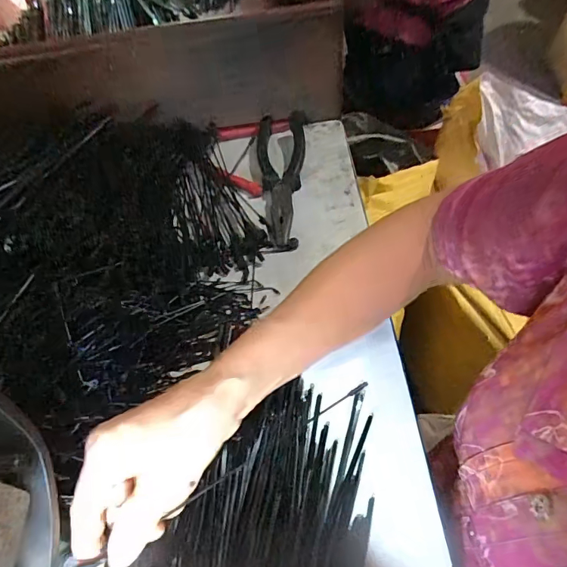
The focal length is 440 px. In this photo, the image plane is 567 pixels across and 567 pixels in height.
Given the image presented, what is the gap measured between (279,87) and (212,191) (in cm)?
15.0

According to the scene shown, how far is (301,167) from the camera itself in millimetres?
506

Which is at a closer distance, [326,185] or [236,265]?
[236,265]

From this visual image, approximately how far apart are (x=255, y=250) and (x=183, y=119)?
19.8 centimetres

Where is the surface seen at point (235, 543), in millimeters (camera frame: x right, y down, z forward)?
(-33, 177, 280)

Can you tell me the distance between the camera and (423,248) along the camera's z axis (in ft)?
1.049

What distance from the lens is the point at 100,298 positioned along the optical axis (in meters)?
0.375

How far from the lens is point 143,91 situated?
52.0 centimetres

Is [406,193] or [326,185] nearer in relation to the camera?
[326,185]

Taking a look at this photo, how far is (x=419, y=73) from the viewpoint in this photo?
0.899m

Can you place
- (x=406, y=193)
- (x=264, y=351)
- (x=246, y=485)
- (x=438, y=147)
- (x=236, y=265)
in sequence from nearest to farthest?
(x=264, y=351), (x=246, y=485), (x=236, y=265), (x=406, y=193), (x=438, y=147)

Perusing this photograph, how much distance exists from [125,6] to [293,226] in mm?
522

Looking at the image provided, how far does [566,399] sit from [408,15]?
760mm

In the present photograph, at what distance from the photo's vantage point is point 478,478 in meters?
0.251

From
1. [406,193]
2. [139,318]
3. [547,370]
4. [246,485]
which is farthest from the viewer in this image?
[406,193]

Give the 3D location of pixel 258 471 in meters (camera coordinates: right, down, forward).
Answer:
(-0.018, 0.140, 0.311)

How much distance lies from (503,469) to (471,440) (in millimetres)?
32

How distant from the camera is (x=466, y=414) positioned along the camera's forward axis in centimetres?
27.2

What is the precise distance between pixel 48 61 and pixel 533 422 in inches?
21.24

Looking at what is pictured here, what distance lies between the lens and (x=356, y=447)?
314 mm

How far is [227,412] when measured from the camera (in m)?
0.248

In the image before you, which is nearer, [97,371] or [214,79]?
[97,371]

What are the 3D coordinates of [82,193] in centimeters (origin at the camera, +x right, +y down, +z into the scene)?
(-19.5, -8.3, 45.7)
